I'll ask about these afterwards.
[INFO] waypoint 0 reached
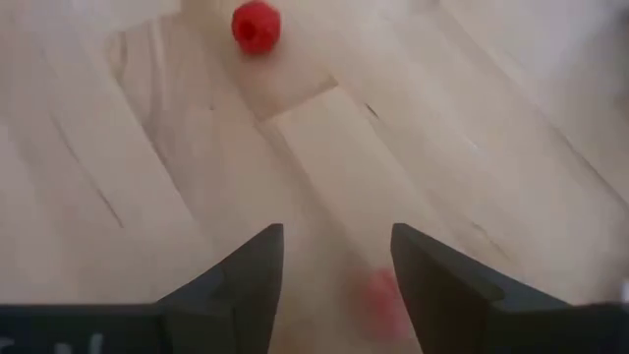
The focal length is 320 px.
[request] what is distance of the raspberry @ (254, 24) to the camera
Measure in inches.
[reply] About 5.9 inches.
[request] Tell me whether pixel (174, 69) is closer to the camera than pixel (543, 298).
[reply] No
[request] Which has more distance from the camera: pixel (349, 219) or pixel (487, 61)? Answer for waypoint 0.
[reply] It would be pixel (487, 61).
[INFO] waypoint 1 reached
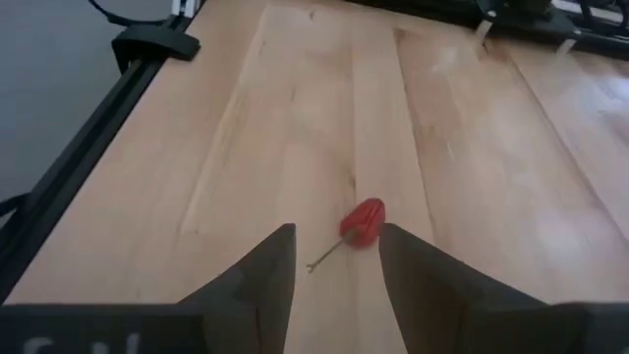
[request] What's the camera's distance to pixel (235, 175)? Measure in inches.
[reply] It's roughly 7.5 inches from the lens.
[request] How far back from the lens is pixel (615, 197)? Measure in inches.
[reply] I'd say 9.2 inches.
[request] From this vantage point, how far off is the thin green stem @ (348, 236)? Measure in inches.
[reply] Roughly 6.8 inches from the viewpoint.
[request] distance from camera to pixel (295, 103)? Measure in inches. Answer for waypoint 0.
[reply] It's 6.2 inches away.
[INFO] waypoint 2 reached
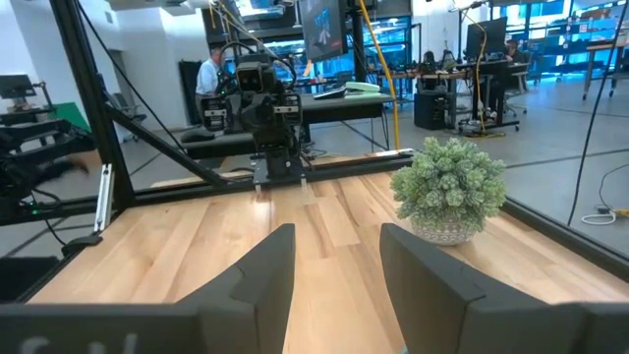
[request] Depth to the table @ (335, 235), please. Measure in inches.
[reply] The depth is 20.3 inches.
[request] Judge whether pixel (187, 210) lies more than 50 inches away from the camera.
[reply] No
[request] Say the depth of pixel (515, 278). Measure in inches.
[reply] Pixel (515, 278) sits about 14.6 inches away.
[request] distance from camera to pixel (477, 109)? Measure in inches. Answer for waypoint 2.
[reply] I'd say 168.1 inches.
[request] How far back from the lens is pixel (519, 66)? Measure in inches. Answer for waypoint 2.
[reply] 158.9 inches from the camera.
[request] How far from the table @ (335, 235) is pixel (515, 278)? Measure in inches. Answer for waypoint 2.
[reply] That's roughly 9.8 inches.
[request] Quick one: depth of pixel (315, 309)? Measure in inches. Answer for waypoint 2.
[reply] The depth is 14.2 inches.
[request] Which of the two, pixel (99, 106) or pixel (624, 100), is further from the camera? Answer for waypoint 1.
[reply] Pixel (624, 100), I'd say.
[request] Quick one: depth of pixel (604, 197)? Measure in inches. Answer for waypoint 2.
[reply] Estimated at 89.7 inches.
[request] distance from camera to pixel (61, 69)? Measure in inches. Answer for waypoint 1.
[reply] Estimated at 8.8 inches.
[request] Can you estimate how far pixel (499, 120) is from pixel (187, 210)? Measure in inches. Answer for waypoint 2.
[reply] That's roughly 181.1 inches.
